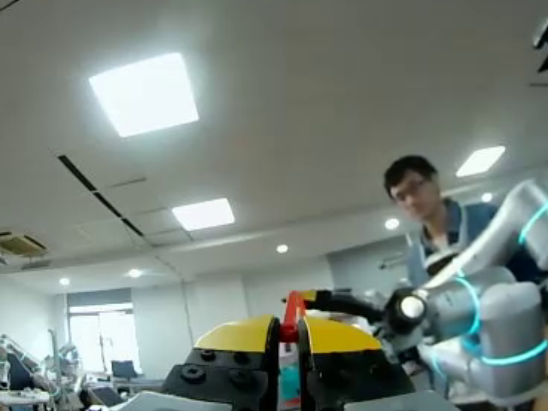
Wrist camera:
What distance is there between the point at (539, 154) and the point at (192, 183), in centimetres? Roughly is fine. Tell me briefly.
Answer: The straight-line distance between the point at (539, 154) and the point at (192, 183) is 584 centimetres.
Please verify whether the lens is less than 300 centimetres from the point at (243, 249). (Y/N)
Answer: N
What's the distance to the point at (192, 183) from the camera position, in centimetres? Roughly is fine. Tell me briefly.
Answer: Along the camera's viewing axis, the point at (192, 183) is 285 centimetres out.
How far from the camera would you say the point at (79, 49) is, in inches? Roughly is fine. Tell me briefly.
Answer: The camera sees the point at (79, 49) at a depth of 52 inches.
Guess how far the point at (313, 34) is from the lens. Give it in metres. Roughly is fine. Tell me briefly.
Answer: In camera coordinates, the point at (313, 34) has a depth of 1.64 metres.
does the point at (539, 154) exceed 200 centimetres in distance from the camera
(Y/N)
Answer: Y
